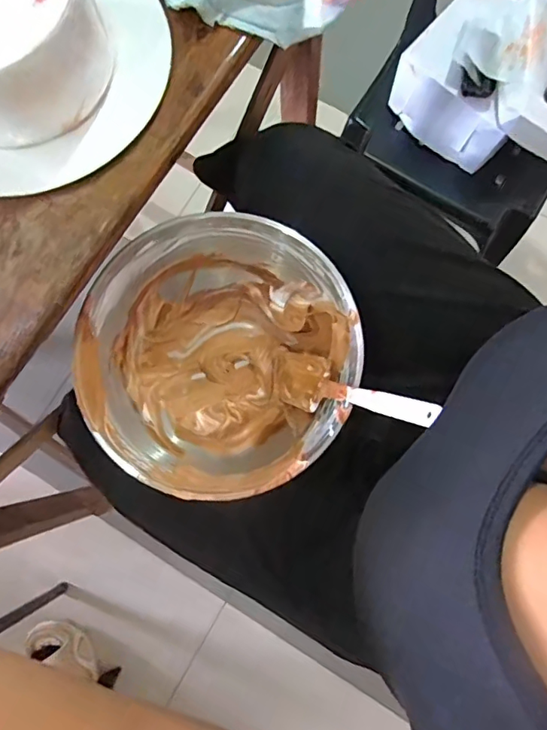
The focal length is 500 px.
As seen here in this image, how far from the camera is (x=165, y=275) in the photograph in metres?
0.490

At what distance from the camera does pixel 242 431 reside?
1.625ft

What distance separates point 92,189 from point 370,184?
241 mm

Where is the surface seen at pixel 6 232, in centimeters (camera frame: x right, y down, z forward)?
(-20.9, -10.8, 39.5)

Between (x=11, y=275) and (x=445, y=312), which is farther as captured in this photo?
(x=445, y=312)

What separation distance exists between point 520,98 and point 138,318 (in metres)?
0.637

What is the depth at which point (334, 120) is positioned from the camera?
4.248 ft

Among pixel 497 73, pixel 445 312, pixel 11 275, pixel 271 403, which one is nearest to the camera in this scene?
pixel 11 275

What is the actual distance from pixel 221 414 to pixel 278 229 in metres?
0.185

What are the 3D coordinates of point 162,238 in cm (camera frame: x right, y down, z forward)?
(-9.9, -11.8, 44.8)

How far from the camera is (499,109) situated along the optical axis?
0.725m

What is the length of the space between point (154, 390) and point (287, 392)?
131 millimetres

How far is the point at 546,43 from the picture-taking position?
71.8 cm

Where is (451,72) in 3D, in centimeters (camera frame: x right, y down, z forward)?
(27.0, -45.0, 73.2)

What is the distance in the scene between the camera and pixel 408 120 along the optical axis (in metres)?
0.857

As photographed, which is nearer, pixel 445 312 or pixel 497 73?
pixel 445 312

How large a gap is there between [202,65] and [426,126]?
0.565 metres

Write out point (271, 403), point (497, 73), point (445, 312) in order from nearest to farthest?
point (445, 312) → point (271, 403) → point (497, 73)

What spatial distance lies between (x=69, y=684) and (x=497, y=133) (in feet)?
2.780

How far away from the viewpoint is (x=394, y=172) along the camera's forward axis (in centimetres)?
85.4

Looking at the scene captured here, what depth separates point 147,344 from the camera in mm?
509

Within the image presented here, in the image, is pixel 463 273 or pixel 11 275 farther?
pixel 463 273

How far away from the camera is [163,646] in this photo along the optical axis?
1160 millimetres
